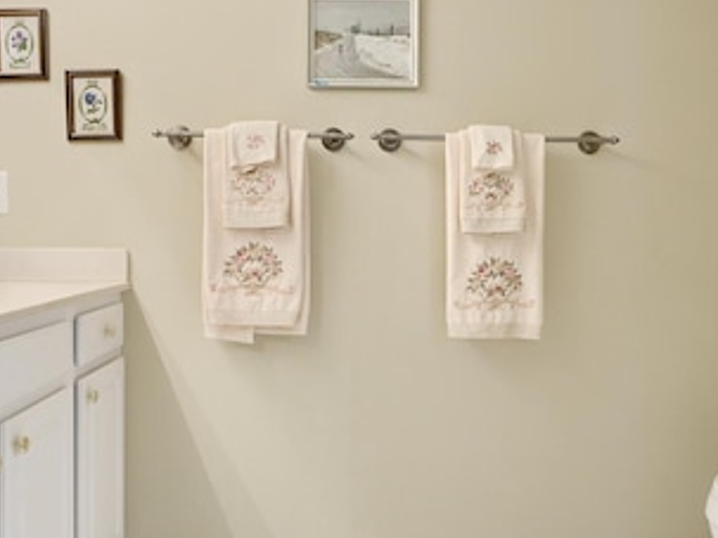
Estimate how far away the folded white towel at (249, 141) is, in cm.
172.3
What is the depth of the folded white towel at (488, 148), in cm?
173.5
